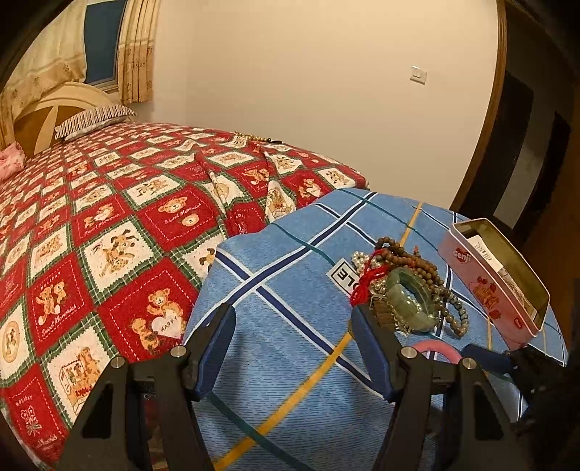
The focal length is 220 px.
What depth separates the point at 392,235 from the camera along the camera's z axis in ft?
0.898

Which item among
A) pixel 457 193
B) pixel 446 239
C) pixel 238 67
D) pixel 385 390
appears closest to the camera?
pixel 385 390

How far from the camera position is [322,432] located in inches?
3.90

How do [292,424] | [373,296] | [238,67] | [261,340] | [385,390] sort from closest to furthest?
1. [385,390]
2. [292,424]
3. [261,340]
4. [373,296]
5. [238,67]

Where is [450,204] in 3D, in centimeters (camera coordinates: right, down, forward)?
(98.1, -28.4, 111.6)

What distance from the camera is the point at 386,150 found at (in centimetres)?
116.3

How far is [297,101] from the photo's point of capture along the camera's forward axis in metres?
1.240

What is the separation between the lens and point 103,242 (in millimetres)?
186

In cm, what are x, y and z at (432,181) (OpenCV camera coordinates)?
(84.1, -41.4, 111.3)

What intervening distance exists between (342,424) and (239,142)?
0.585 meters

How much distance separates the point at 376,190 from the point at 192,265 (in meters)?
1.363

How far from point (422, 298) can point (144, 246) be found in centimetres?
29.5

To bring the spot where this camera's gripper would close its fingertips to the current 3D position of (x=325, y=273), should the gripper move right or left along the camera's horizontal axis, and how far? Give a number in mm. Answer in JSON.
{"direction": "right", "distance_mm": 30}

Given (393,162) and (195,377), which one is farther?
(393,162)

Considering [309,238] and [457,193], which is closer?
[309,238]

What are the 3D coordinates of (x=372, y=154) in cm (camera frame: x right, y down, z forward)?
(49.0, -58.7, 122.6)

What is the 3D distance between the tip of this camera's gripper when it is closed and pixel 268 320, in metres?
0.028

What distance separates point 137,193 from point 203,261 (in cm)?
18.0

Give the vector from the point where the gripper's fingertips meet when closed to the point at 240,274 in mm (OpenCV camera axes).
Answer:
(-40, -16, 36)

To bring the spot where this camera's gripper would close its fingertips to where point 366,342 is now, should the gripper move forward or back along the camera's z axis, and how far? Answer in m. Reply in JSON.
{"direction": "back", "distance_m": 0.044}

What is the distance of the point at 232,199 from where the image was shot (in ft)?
0.924

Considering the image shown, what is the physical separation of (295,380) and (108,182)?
0.446 metres

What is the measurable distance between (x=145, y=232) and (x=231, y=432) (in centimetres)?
21.8

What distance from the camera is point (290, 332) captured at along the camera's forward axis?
146mm

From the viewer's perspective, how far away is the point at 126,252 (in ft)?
0.611

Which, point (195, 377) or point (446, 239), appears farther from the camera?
point (446, 239)

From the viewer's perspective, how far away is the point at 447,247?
0.256m
